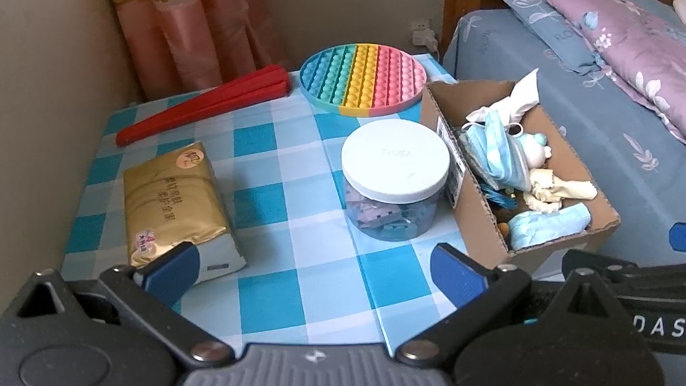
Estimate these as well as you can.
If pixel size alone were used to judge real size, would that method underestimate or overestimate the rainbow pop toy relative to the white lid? Underestimate
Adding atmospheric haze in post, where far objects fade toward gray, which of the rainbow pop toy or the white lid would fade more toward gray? The rainbow pop toy
